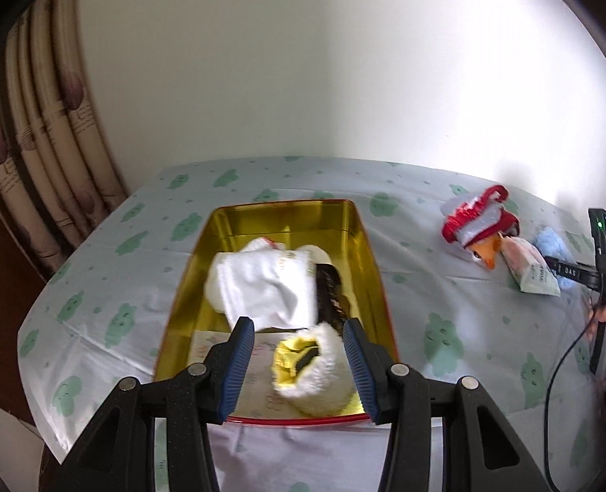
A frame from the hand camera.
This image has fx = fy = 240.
camera depth of the spot at (156,284) ... 10.4 inches
estimated depth of the spot at (290,309) ... 7.4 inches
the spot at (201,304) camera depth ... 9.1 inches
more remote of the spot at (487,163) and the spot at (475,375) ... the spot at (487,163)
the spot at (215,350) depth from viewpoint ... 3.3 inches
real distance the spot at (156,284) to the spot at (483,208) ... 16.7 inches
